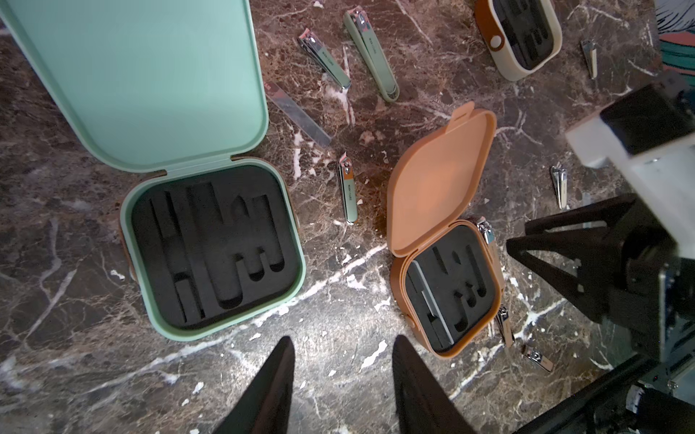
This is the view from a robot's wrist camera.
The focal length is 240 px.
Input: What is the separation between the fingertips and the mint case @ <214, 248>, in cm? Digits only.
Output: 13.0
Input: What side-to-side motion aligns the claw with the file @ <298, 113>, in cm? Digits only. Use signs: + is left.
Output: 3.7
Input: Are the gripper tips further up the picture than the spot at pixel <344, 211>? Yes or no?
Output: no
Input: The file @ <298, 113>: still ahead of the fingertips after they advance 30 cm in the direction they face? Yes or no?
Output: no
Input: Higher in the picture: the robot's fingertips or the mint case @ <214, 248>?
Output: the mint case @ <214, 248>
